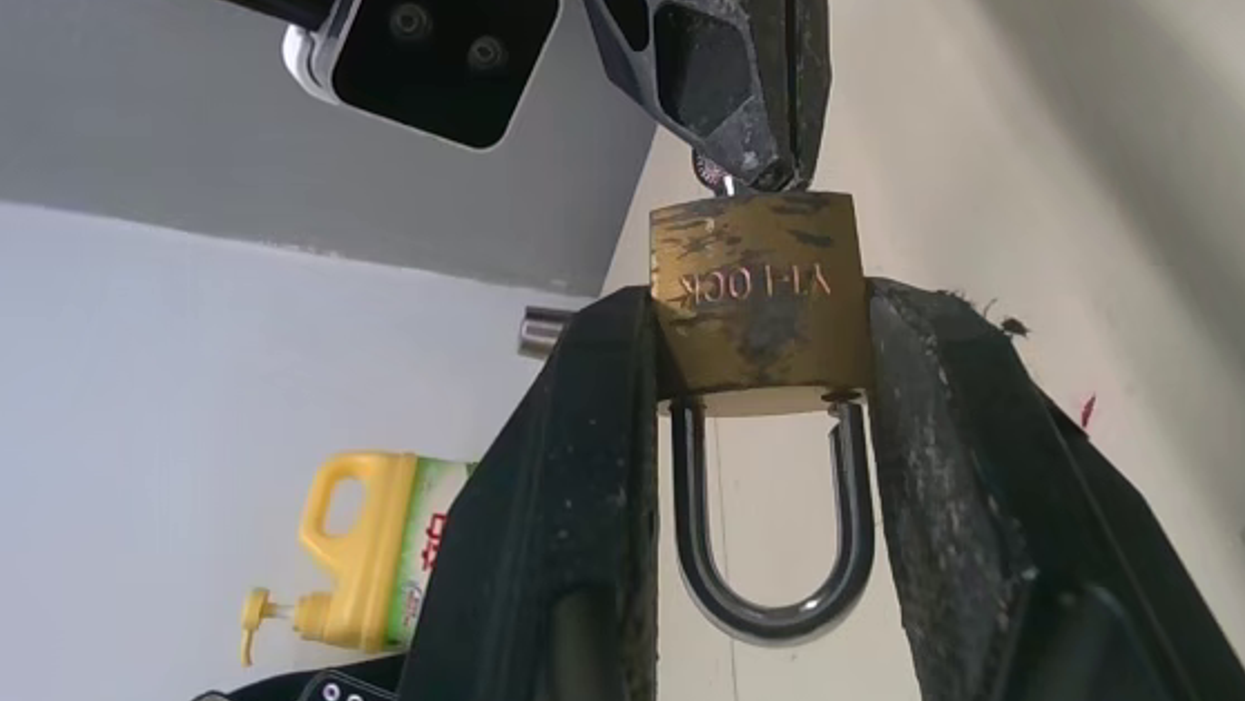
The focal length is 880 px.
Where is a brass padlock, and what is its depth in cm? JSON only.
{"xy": [759, 280], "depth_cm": 9.4}
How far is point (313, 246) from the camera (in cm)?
76.3
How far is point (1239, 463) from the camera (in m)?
0.141
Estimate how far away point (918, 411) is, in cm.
7.9
